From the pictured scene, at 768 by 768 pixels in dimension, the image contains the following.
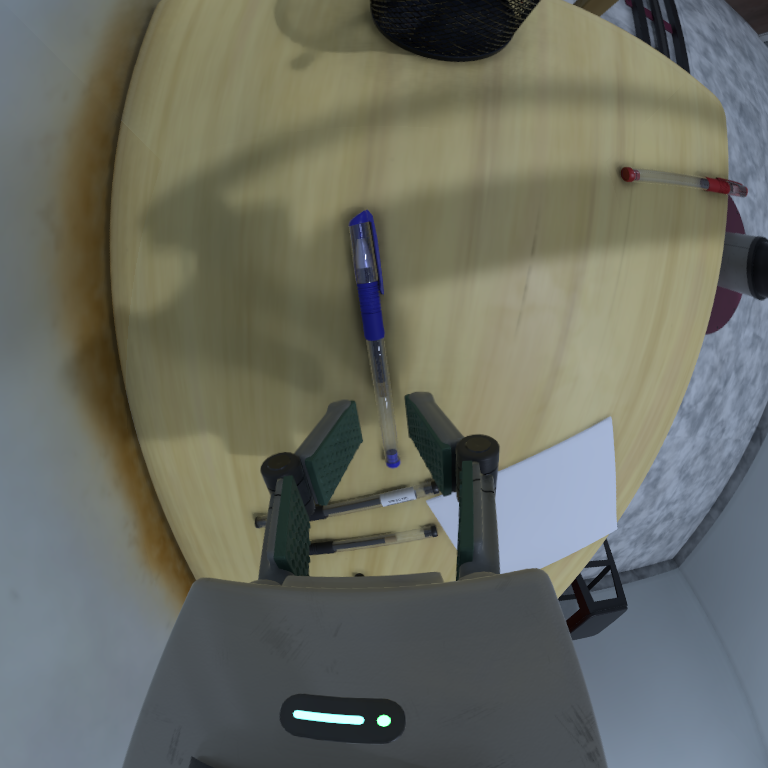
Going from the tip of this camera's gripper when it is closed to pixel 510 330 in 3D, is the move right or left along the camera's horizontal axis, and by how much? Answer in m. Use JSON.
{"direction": "right", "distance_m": 0.073}

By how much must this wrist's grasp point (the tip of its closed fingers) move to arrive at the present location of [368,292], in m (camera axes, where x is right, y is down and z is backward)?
(-0.007, -0.066, -0.002)

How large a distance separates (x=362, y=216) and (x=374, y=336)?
2.42 inches

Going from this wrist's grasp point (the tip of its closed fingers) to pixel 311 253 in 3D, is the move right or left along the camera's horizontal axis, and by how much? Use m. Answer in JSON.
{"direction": "left", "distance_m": 0.037}

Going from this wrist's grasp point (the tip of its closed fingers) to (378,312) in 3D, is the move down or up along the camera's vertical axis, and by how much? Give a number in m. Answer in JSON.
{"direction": "up", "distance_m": 0.057}

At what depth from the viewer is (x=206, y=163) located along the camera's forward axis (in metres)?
0.137

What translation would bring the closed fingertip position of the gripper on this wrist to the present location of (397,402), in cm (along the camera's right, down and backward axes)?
(0.9, -1.0, -3.9)

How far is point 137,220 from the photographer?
148mm

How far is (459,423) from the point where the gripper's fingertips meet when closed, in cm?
6.5

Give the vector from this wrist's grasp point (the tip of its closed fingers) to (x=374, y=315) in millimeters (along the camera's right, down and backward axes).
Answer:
(-4, -56, -7)

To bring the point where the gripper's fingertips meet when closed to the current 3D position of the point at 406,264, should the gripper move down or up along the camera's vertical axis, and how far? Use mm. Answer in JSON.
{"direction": "up", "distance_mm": 83}

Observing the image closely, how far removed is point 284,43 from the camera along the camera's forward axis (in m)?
0.106

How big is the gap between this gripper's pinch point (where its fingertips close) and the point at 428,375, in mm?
48

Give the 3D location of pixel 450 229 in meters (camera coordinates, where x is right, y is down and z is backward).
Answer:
(0.034, -0.080, -0.154)

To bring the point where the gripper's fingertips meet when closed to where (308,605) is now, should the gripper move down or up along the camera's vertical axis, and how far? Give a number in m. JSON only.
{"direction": "down", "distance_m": 0.020}

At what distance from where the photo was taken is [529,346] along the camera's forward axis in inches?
7.05

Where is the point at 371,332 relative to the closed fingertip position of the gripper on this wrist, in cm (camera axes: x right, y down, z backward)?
(-0.6, -4.7, -1.0)

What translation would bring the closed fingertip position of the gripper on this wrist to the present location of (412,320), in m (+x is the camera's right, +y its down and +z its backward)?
(0.016, -0.055, -0.018)
